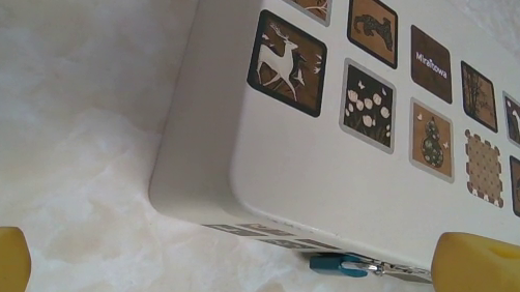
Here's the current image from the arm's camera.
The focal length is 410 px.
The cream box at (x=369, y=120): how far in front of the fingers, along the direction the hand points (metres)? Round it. 0.10 metres.
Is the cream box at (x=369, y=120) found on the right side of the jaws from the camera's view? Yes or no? Yes.
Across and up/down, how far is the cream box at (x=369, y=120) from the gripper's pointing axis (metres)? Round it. 0.07 metres right, 0.02 metres down.
